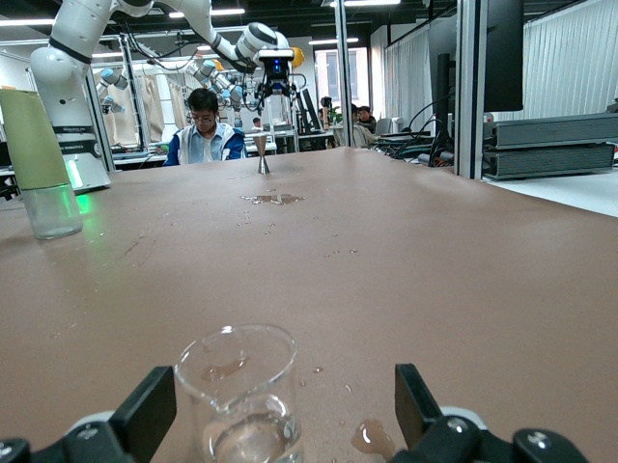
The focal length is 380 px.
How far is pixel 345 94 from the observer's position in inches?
70.24

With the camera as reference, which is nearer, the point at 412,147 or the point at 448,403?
the point at 448,403

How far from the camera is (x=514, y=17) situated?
0.974 metres

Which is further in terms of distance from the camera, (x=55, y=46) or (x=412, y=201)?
(x=55, y=46)

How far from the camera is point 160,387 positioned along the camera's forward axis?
0.134m

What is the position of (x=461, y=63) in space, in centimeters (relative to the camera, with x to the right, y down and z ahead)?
(28.0, -31.8, 69.4)

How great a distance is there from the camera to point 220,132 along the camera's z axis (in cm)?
247.2

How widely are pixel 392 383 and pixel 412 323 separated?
6.9cm

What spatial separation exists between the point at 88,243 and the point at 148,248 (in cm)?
12.2

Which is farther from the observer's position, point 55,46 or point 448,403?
point 55,46

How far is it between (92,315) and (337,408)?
24.6 centimetres

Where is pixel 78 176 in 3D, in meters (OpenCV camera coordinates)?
(-0.680, -0.167, 1.083)

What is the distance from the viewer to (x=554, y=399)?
0.625ft

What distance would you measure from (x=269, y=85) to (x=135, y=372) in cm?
102.1

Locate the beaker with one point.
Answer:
[241,390]

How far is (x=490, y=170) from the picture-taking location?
82.6cm

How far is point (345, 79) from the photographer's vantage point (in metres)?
1.770

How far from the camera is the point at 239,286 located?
36.5 centimetres
